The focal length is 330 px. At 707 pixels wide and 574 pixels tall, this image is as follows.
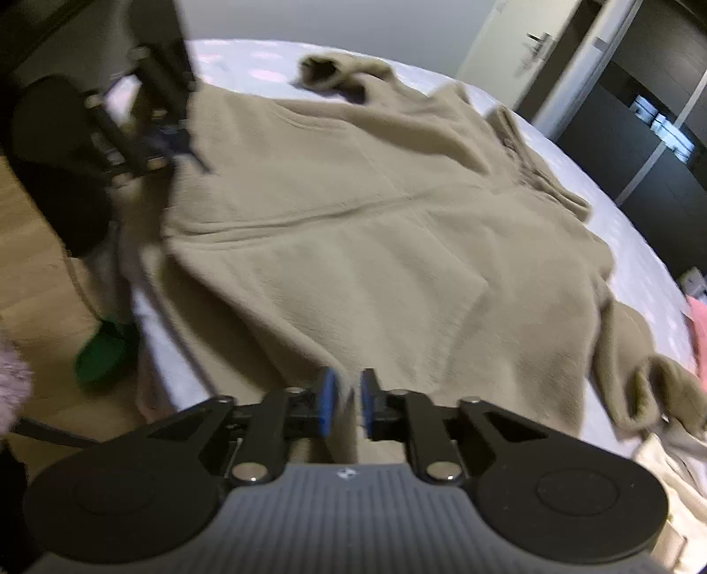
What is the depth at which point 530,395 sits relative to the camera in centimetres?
22.6

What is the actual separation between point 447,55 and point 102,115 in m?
2.726

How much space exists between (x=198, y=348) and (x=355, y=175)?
21.5cm

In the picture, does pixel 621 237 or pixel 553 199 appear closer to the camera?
pixel 553 199

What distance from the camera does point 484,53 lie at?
6.197ft

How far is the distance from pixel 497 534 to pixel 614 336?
15.11 inches

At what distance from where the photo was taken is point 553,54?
1.447 meters

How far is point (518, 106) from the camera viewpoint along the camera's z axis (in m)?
1.812

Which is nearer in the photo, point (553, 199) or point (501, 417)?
point (501, 417)

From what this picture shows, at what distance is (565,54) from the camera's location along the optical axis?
1454 mm

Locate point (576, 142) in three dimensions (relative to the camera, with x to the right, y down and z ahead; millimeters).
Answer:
(1649, -1136, 1783)

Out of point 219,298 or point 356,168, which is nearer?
point 219,298

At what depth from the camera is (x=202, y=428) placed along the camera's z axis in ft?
0.232

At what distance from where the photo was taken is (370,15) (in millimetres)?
1434

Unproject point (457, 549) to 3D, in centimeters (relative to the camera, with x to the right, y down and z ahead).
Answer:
(1.6, 3.7, 3.7)

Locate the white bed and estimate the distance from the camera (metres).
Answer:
[628, 247], 0.777 metres

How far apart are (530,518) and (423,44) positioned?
257.9 cm

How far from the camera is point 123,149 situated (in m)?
0.133
